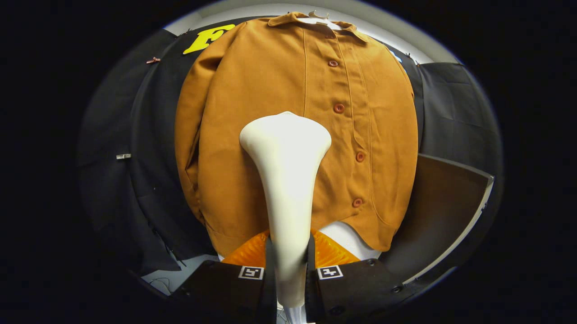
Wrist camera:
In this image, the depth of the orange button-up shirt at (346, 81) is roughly 0.17 m.
